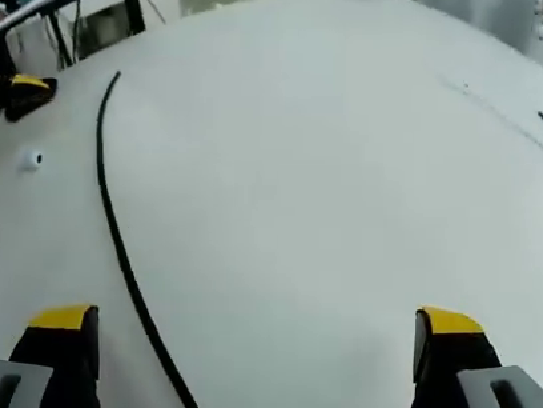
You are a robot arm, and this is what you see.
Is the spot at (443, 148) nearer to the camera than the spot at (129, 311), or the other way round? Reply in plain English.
Looks like the spot at (129, 311).
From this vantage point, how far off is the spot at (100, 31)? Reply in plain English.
About 181.9 centimetres.
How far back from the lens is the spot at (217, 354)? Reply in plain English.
Roughly 13.2 centimetres from the viewpoint.
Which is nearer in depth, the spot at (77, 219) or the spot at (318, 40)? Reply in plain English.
That would be the spot at (77, 219).
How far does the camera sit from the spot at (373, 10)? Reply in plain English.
About 51.7 centimetres from the camera.
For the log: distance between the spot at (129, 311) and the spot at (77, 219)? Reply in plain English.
Estimated: 8.9 centimetres.
